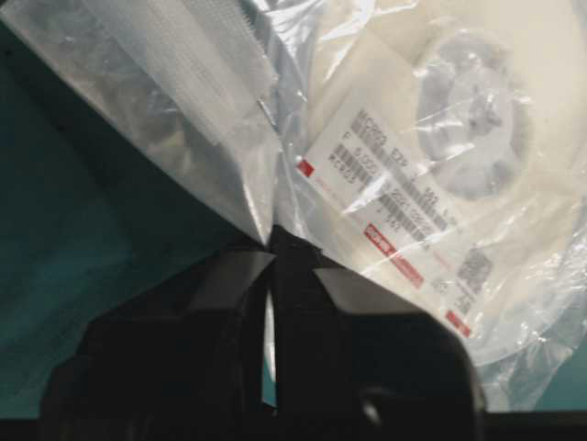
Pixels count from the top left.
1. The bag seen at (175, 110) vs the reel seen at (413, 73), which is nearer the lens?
the bag
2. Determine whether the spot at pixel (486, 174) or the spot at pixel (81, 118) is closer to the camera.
the spot at pixel (81, 118)
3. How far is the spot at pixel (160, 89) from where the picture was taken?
15.6 centimetres
